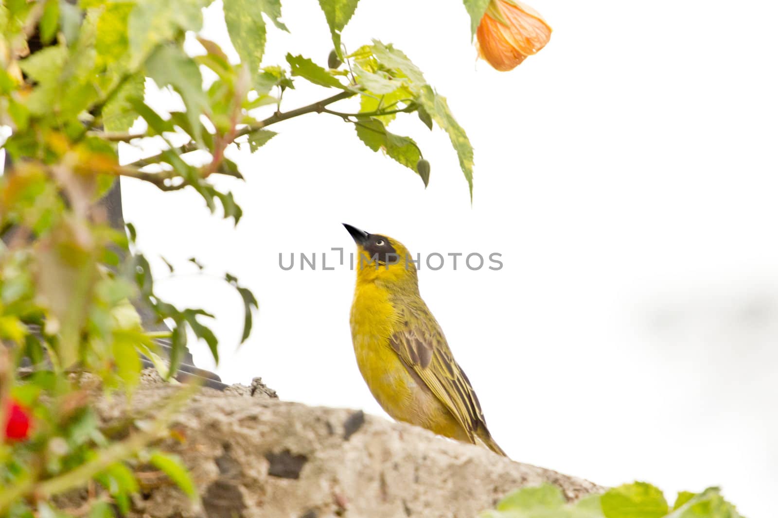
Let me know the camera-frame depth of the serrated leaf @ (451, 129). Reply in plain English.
In this image, the depth of the serrated leaf @ (451, 129) is roughly 65.8 centimetres.
